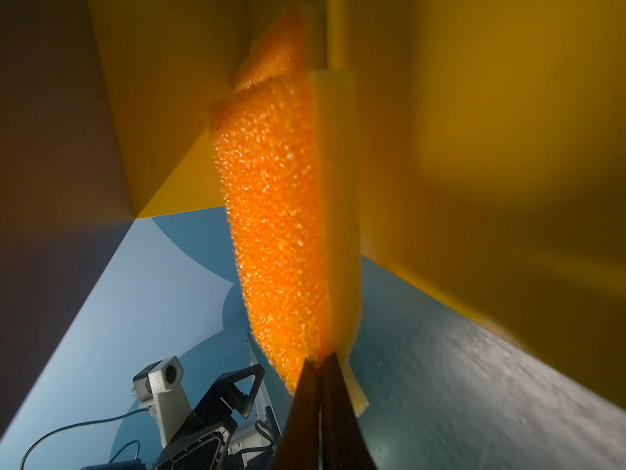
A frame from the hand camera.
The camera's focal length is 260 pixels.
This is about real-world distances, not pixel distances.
Question: How far do you reckon pixel <1, 140> is from pixel <502, 232>?
Answer: 0.141m

Question: Depth estimate for pixel <208, 445>, please.
Answer: 0.289m

Question: How far does the camera sit from pixel <446, 328>?
Answer: 0.110m

Question: Check whether the distance from the camera to pixel <536, 302> exceeds 0.2m. True or false?
Answer: false

